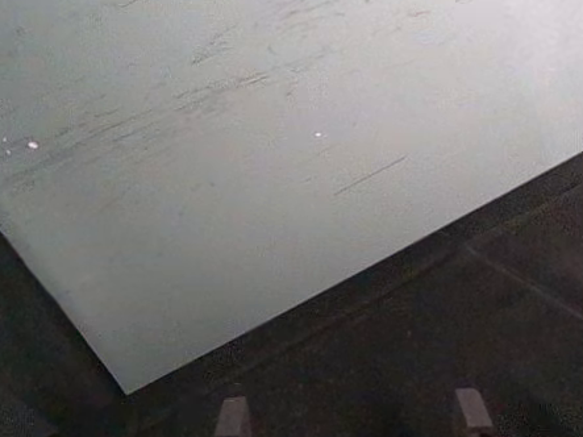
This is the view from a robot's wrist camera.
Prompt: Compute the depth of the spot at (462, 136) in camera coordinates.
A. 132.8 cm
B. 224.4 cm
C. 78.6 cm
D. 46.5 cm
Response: C. 78.6 cm

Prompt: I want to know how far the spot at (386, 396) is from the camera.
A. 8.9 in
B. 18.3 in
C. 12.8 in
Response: C. 12.8 in

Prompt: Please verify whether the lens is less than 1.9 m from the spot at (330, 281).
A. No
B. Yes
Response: B. Yes

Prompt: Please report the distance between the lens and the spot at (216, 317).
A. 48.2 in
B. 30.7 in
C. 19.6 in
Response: B. 30.7 in

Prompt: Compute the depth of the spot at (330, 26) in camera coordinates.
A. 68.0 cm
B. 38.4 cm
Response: A. 68.0 cm

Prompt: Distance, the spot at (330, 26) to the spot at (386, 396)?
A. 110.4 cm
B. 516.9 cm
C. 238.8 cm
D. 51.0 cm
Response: D. 51.0 cm

